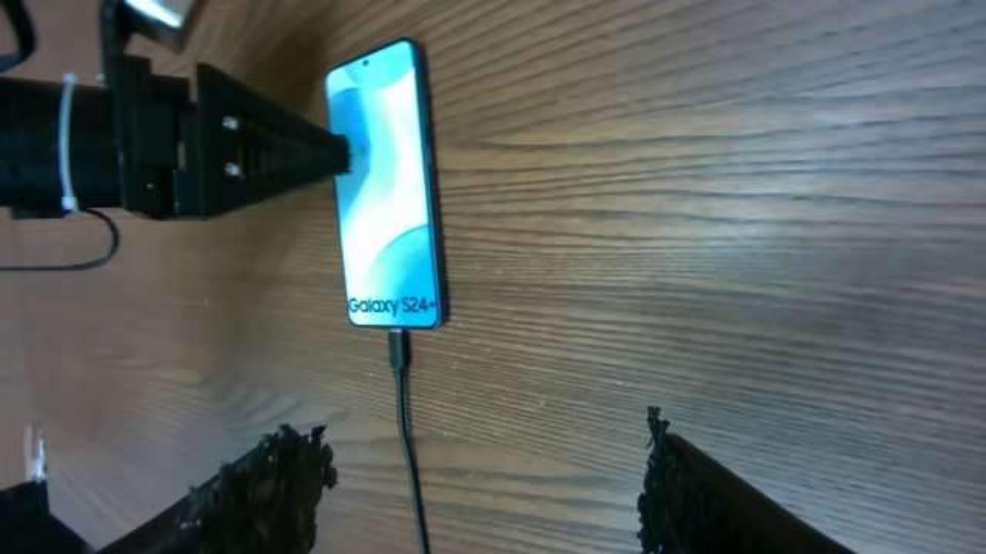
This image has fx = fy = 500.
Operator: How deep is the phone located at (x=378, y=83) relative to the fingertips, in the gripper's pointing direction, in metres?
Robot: 0.224 m.
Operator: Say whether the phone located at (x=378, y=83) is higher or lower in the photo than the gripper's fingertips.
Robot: Higher.
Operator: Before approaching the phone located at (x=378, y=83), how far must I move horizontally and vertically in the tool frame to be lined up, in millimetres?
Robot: Left 63 mm / up 53 mm.
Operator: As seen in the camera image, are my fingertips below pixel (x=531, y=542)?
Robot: No.
